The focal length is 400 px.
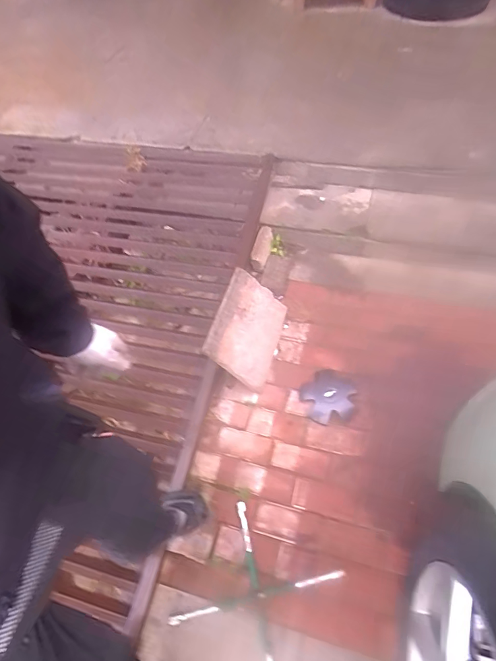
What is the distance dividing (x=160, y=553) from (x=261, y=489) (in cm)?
35.0

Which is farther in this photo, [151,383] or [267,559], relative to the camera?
[151,383]

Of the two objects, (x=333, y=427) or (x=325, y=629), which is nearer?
(x=325, y=629)

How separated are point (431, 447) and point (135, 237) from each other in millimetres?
1380

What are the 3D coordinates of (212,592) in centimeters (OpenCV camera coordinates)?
(-9.9, 73.5, 112.1)

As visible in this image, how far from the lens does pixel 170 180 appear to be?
1.79 m

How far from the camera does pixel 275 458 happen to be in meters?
1.33

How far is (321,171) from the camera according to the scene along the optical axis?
1859 mm

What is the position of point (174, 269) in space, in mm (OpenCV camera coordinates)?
(-294, -245, 1612)

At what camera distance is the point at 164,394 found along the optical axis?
1368mm

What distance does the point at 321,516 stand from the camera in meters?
1.22

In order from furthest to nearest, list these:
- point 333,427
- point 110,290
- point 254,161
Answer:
point 254,161, point 110,290, point 333,427

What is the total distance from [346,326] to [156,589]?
111.0 cm

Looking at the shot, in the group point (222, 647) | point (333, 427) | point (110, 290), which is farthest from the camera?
point (110, 290)

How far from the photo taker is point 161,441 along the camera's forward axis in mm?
1262

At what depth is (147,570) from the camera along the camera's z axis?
1.09m

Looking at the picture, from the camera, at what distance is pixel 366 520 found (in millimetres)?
1221

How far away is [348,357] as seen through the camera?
1535 millimetres

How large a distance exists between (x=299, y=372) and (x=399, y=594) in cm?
73.4

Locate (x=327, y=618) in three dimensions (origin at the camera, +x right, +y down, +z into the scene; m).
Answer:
(0.218, 0.788, 1.093)

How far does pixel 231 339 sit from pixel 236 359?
0.237 ft

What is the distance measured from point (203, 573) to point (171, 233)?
4.104 feet

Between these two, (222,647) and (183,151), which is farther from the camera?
(183,151)
